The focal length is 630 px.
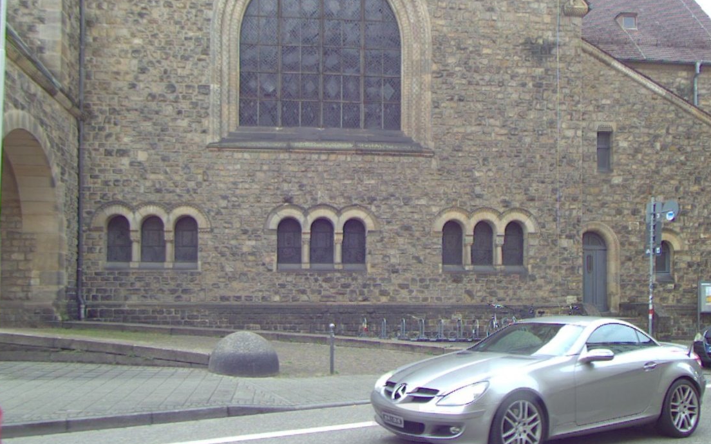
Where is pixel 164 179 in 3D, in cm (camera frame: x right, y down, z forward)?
(-593, -126, 1968)

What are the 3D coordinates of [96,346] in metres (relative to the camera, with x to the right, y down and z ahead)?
(-5.04, 2.32, 11.99)

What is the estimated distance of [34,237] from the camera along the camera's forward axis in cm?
1740

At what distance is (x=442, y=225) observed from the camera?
21093 mm

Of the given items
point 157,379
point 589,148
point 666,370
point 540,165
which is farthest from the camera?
point 589,148

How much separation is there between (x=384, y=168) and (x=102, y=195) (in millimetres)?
8797

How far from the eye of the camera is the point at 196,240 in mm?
19647

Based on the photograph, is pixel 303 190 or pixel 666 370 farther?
pixel 303 190

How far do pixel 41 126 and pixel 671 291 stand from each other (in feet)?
68.2

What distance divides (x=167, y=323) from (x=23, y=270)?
4218 mm

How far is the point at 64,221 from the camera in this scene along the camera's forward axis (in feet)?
59.8

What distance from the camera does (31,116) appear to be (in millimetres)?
16094

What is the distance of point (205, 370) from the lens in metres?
10.4

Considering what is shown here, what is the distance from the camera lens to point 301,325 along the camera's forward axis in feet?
56.3

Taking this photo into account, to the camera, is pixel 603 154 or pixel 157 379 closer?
pixel 157 379

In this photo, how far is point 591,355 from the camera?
6.35 meters

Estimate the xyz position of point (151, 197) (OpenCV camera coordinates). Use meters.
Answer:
(-6.33, -0.72, 19.59)

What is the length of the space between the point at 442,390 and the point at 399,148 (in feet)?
50.7

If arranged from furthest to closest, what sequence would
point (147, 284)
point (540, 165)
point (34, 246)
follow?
point (540, 165) > point (147, 284) > point (34, 246)

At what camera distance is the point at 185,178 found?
1979 cm

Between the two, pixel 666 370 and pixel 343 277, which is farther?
pixel 343 277

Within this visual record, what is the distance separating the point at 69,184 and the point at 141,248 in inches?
108

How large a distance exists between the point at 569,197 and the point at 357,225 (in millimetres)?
7060
